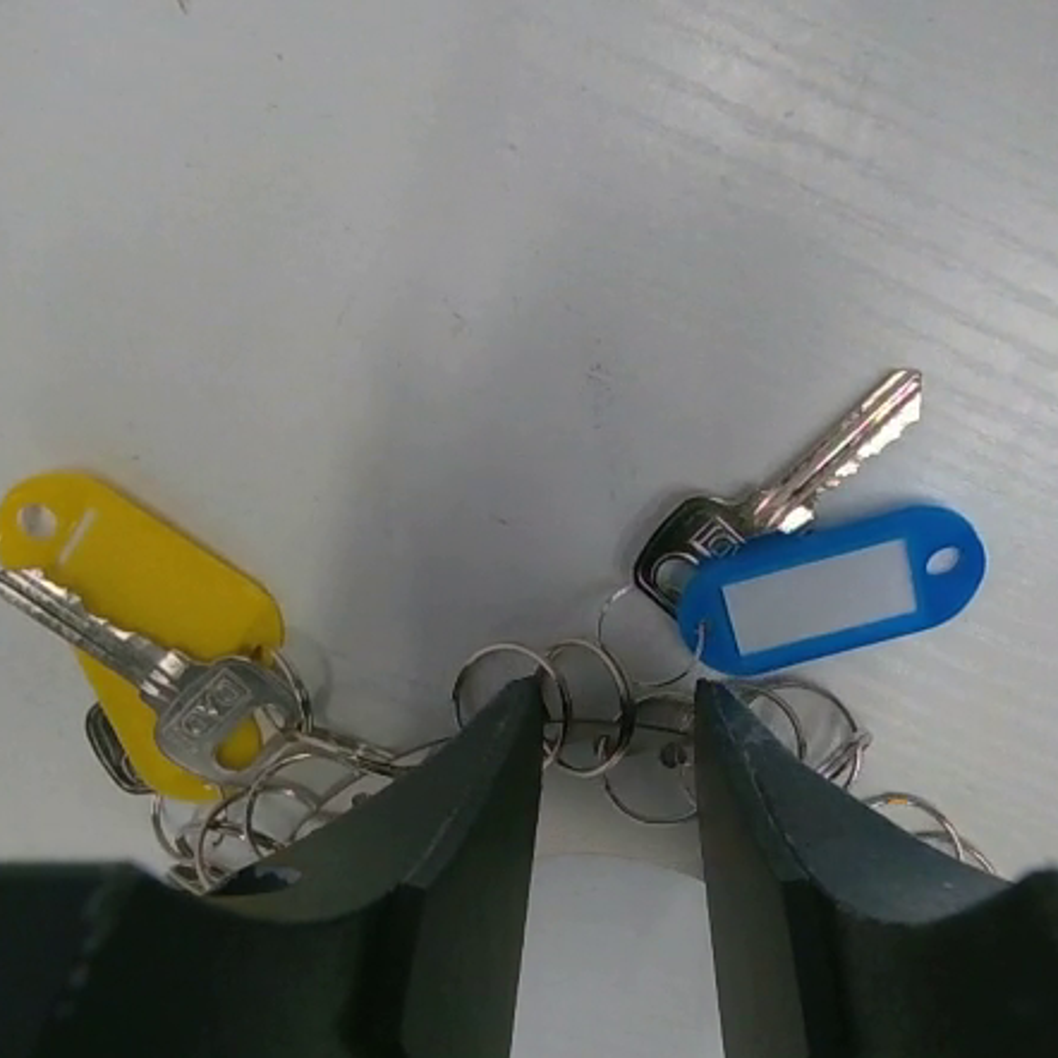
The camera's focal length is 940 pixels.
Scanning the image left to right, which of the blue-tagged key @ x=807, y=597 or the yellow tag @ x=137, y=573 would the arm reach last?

the blue-tagged key

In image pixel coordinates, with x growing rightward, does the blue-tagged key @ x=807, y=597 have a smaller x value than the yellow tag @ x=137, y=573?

no

